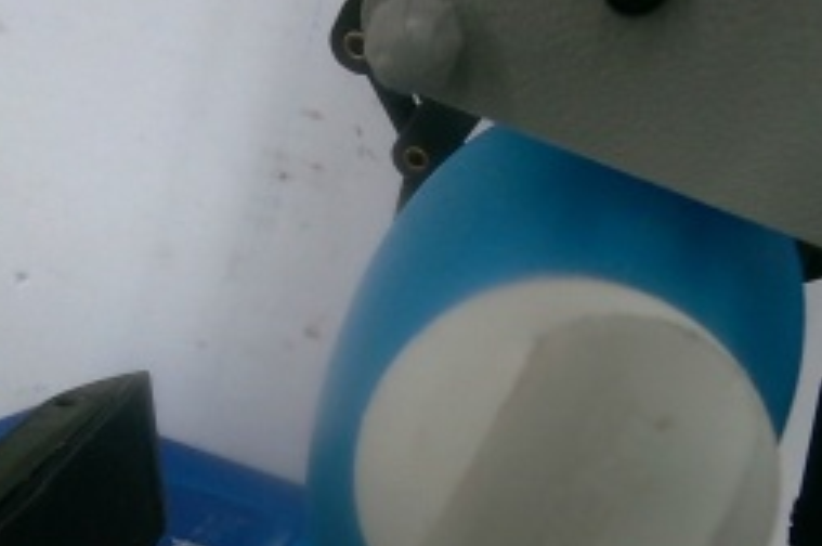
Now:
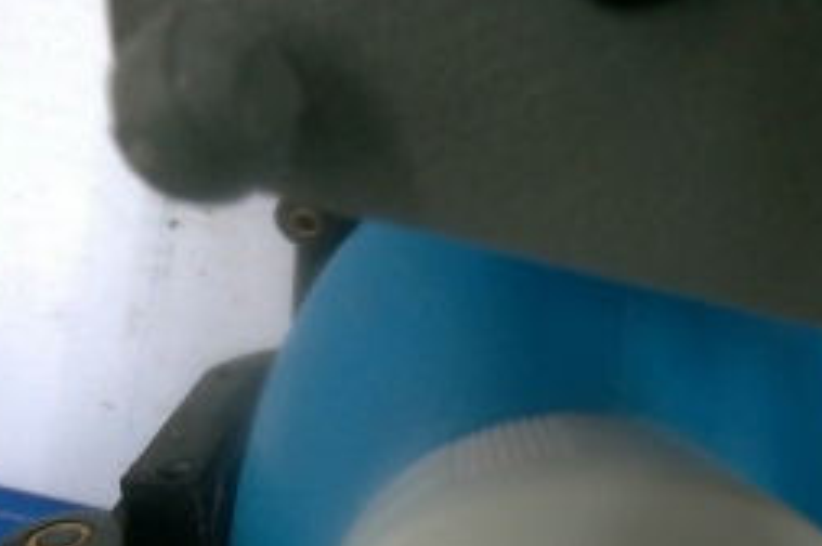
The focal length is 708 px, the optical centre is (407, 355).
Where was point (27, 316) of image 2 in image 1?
[136, 253]
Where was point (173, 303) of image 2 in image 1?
[273, 253]
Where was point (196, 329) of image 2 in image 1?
[292, 280]
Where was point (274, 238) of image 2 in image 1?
[376, 199]
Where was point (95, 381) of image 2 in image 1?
[192, 321]
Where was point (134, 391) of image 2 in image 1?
[227, 333]
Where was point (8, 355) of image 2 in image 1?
[114, 288]
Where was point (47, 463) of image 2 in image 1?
hidden
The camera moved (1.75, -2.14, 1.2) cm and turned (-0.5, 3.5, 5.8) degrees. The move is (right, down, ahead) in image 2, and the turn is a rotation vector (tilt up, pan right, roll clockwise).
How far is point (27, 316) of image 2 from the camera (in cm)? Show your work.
In image 1: (136, 253)
Lens distortion: small
With the camera's turn undone = (136, 253) rotated by (0.5, -3.5, -5.8) degrees = (75, 275)
Shift in x = 75 − 27 = 48 px
Pixels from centre = 75 − 407 = -332 px
Depth = (focal length × move right − pixels from centre × move ahead) ÷ shift = (708 × 1.75 − (-332) × 1.2) ÷ 48 = (1239 − (-398.4)) ÷ 48 = 1637.4 ÷ 48 = 34.1 cm
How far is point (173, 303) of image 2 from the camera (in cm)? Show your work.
In image 1: (273, 253)
Lens distortion: small
With the camera's turn undone = (273, 253) rotated by (0.5, -3.5, -5.8) degrees = (217, 262)
Shift in x = 217 − 173 = 44 px
Pixels from centre = 217 − 407 = -190 px
Depth = (focal length × move right − pixels from centre × move ahead) ÷ shift = (708 × 1.75 − (-190) × 1.2) ÷ 44 = (1239 − (-228)) ÷ 44 = 1467 ÷ 44 = 33.3 cm
